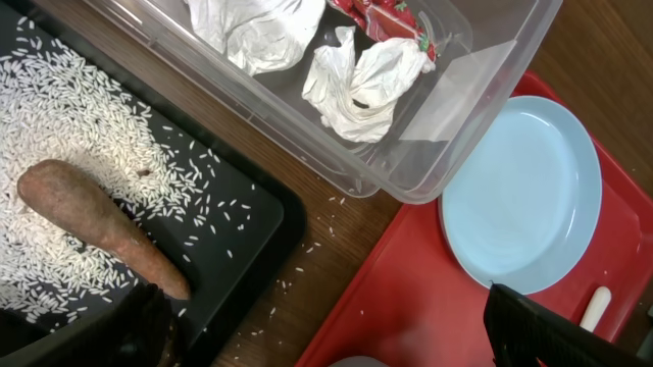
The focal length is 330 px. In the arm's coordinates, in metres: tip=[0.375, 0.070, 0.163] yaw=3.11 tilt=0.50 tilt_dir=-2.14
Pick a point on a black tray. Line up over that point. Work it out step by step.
Black tray: at (246, 234)
Going straight down, the gripper lands at: (266, 220)
Error right in the image ≈ -0.016 m
Error up in the image ≈ -0.011 m
Image right, in the arm's axes = (cos(yaw), sin(yaw)) = (cos(3.11), sin(3.11)) = (-1.000, 0.032)
Image up, in the arm's axes = (-sin(yaw), cos(yaw)) = (-0.032, -1.000)
Move = error right * image right + error up * image up = -0.016 * (-1.000, 0.032) + (-0.011) * (-0.032, -1.000) = (0.016, 0.010) m
New position = tip + move = (0.375, 0.070) + (0.016, 0.010) = (0.391, 0.080) m
Length of the move = sqrt(0.016^2 + 0.010^2) = 0.019 m
Lined up before the move (within 0.02 m)? 0.019 < 0.02, so yes
